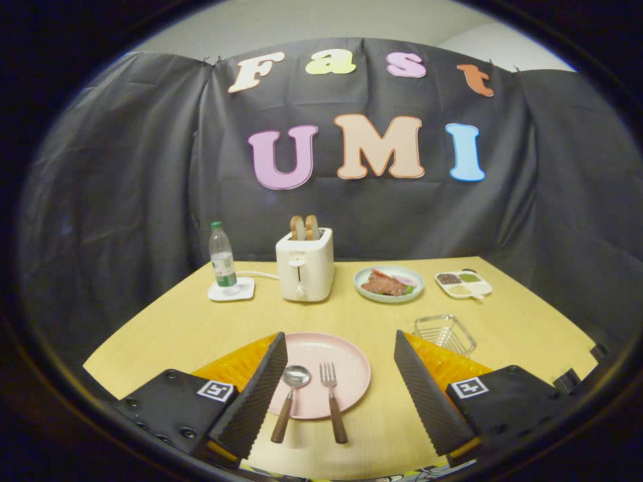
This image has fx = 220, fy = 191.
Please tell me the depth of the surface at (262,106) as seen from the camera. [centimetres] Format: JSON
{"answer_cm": 79.8}
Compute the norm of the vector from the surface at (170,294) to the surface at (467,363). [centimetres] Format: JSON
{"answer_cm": 78.3}
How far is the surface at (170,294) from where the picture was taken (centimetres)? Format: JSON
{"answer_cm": 58.4}
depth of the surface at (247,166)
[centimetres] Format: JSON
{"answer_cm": 87.7}
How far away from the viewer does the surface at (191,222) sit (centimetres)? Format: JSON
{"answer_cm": 93.2}
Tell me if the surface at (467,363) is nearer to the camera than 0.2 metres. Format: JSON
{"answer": true}
